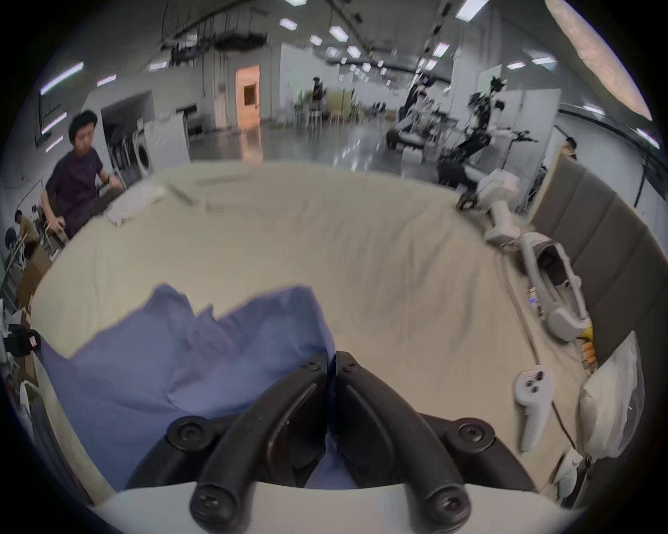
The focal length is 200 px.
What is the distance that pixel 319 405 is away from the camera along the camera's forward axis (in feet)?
0.251

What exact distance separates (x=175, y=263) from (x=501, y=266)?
679 mm

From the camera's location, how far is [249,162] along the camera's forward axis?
0.711m

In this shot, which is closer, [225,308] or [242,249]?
[225,308]

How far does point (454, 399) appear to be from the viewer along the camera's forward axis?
0.574 feet

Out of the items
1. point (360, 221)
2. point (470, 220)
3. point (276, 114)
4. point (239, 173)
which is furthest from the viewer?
point (276, 114)

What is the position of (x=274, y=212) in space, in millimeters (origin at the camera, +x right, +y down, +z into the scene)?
(-132, -120, 413)

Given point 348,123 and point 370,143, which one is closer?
point 370,143

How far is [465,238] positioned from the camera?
40.8 centimetres

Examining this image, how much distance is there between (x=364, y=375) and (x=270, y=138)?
4536 mm

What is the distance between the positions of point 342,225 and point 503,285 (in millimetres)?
363

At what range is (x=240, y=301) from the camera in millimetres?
255

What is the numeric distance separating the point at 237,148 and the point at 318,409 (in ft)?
13.326

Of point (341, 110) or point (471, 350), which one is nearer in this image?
point (471, 350)

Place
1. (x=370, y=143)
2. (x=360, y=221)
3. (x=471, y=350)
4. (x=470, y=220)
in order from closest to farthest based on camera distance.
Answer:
(x=471, y=350), (x=360, y=221), (x=470, y=220), (x=370, y=143)

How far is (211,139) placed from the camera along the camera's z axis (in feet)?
13.254

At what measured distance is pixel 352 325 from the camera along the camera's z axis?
24.5 cm

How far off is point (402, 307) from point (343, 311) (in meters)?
0.085

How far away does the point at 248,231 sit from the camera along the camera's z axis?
36.1 centimetres

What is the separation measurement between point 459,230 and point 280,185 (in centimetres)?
49.8

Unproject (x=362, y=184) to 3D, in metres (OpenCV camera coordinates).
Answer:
(0.084, -0.248, 0.557)

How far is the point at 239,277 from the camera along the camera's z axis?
0.283 m

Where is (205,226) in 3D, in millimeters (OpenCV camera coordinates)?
(-284, -90, 369)
